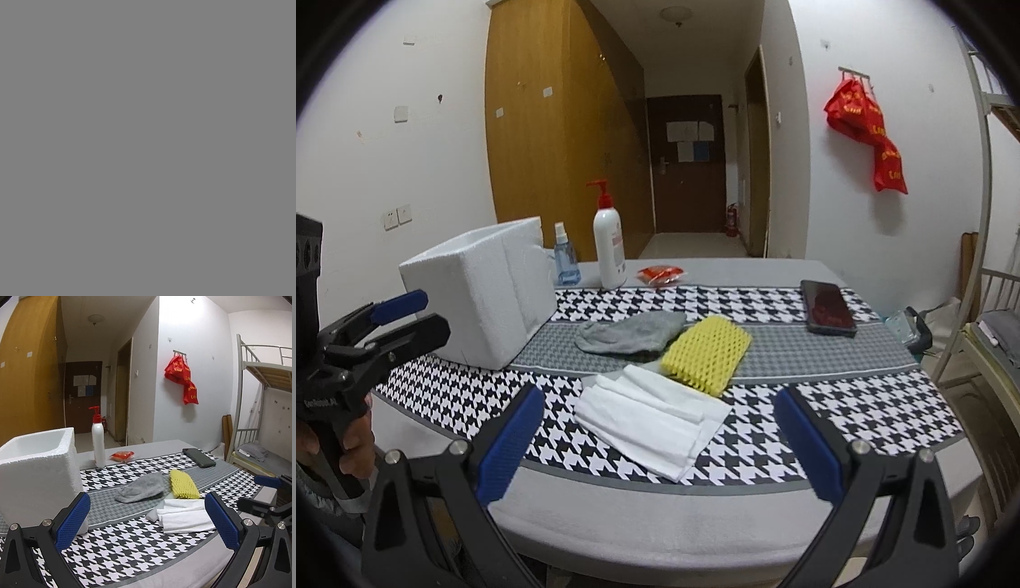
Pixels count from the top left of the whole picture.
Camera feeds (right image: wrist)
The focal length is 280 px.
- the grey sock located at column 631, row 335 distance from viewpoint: 35 cm
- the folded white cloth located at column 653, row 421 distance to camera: 22 cm
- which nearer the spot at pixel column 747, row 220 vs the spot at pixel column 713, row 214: the spot at pixel column 747, row 220
